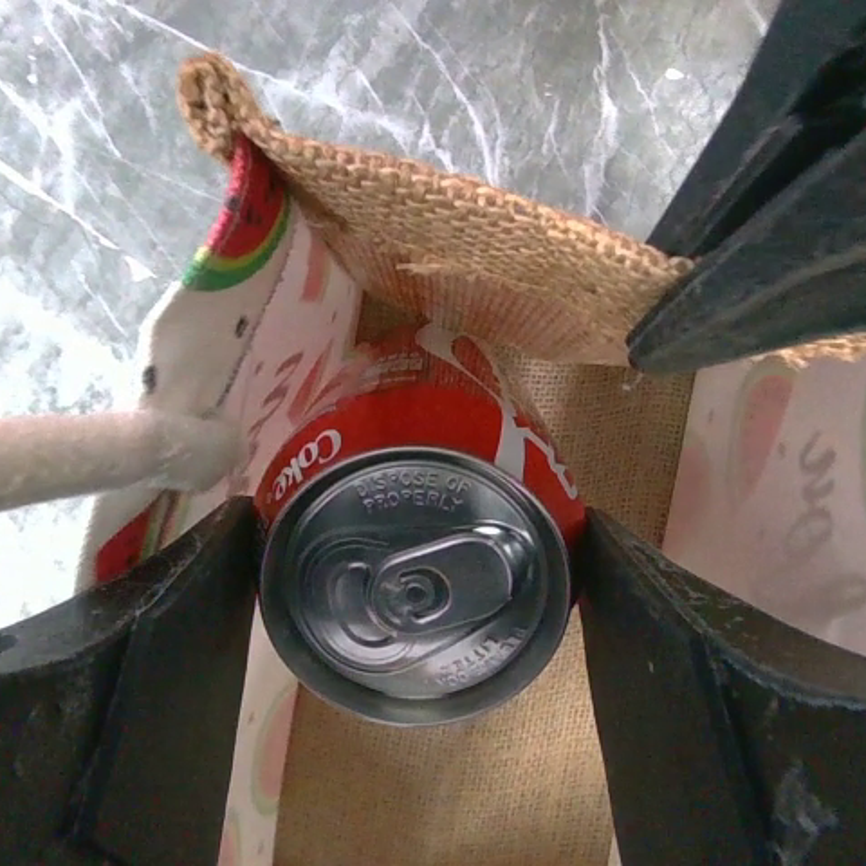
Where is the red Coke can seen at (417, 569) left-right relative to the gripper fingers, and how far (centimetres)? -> left by 0.4 cm
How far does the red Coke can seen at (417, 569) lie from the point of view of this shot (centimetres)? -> roughly 12.0 cm
